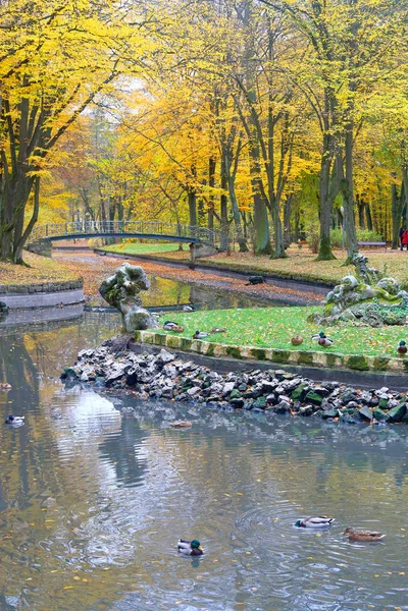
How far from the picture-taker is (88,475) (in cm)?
918

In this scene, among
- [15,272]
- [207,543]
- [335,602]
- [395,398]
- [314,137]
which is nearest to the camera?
[335,602]

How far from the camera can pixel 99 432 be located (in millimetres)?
11133

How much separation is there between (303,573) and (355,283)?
9.36 metres

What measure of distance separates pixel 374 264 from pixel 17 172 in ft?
44.2

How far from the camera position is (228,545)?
22.9 feet

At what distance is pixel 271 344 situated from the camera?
13.3 m

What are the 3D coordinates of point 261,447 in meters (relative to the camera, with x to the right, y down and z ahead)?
(0.71, 1.76, 10.27)

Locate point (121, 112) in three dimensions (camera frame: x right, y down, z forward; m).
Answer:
(-3.16, -7.44, 31.91)

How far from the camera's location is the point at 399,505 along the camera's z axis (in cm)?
800

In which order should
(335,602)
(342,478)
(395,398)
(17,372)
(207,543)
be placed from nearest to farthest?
(335,602), (207,543), (342,478), (395,398), (17,372)

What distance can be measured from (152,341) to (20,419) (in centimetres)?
403

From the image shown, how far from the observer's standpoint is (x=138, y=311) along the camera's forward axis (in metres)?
15.9

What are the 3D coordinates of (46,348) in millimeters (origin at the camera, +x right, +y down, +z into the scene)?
(-3511, 966, 18469)

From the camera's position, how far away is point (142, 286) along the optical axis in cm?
1633

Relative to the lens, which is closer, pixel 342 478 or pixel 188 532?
pixel 188 532

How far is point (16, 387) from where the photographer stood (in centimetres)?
1421

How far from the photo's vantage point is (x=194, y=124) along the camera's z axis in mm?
43656

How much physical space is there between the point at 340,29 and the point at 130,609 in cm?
2403

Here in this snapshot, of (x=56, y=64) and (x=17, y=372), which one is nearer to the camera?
(x=17, y=372)

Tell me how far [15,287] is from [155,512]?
19.8m

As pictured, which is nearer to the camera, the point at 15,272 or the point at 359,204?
the point at 15,272

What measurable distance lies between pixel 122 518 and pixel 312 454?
119 inches
